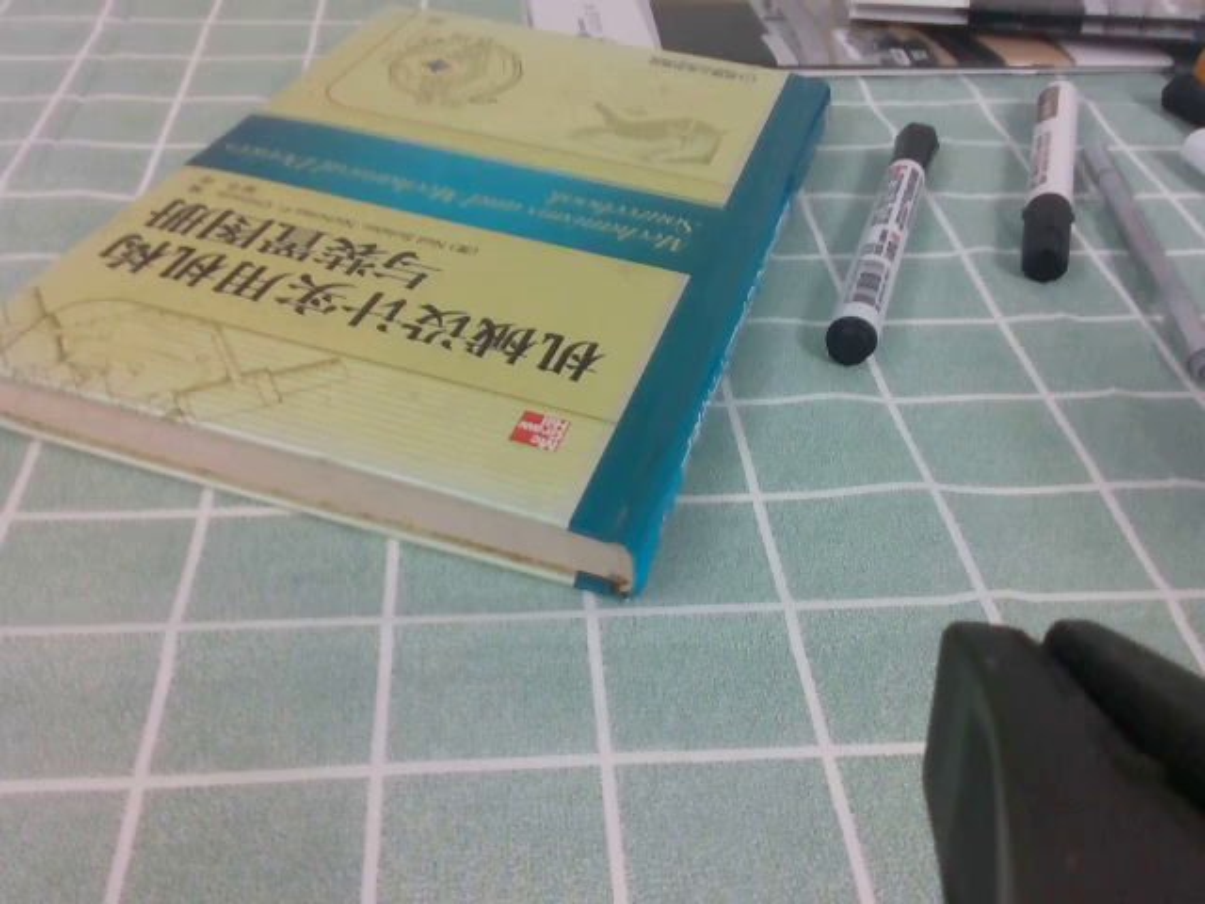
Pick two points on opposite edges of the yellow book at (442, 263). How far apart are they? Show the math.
Physical size ≈ 18.9 cm
Opposite edges: (159, 187), (732, 342)
Apparent size = √((732 - 159)² + (342 - 187)²) = 594 px
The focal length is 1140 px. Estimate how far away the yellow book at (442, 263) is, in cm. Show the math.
Depth = focal length × physical size / apparent size = 1140 × 18.9 / 594 = 36.3 cm
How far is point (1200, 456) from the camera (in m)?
0.33
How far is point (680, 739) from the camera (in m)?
0.25
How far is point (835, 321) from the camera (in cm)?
34.9
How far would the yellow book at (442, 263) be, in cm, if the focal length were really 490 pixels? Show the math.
Depth = focal length × physical size / apparent size = 490 × 18.9 / 594 = 15.6 cm
